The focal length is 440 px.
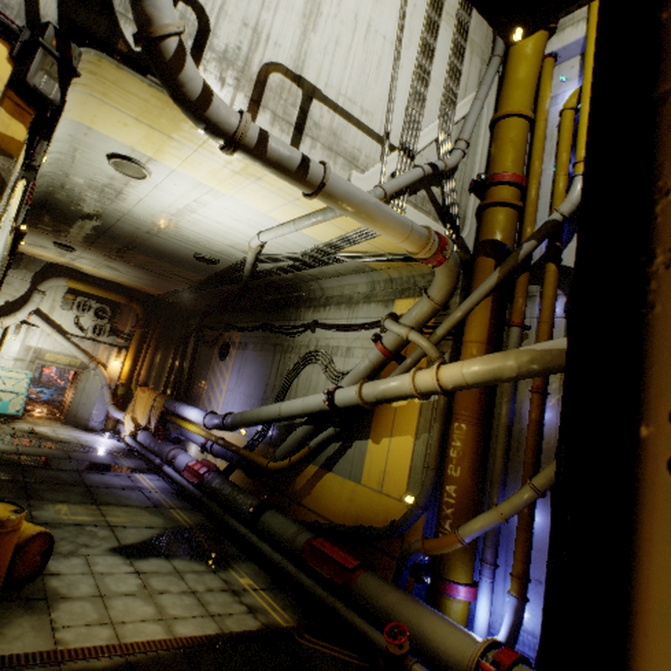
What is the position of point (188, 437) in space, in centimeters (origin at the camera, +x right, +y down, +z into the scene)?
(-562, 377, 1662)

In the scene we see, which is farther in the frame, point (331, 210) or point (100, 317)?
point (100, 317)

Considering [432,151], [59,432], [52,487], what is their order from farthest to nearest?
[59,432], [52,487], [432,151]

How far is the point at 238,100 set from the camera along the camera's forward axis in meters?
6.26

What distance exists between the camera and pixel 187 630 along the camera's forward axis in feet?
21.2

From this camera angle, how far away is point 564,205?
8029 millimetres

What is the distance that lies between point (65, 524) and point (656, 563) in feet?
35.5

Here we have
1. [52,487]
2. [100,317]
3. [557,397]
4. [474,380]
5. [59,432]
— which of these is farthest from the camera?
[100,317]

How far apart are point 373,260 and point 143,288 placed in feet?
50.3

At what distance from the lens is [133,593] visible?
7.05 metres

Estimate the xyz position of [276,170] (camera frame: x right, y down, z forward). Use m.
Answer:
(-0.88, -2.45, 6.24)

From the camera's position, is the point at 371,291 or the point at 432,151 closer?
the point at 432,151

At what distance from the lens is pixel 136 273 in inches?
714

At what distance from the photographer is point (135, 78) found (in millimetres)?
5567

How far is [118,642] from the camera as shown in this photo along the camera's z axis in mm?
5765

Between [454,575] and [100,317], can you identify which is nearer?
[454,575]

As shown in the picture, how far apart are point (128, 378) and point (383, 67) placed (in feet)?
62.1

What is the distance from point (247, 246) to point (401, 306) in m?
4.39

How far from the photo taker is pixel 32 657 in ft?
16.5

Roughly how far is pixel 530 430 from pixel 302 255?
6.38 metres

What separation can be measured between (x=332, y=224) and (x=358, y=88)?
2.61m

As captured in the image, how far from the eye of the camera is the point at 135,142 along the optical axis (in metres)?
7.24

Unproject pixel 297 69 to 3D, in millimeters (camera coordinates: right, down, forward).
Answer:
(-648, -4446, 6926)
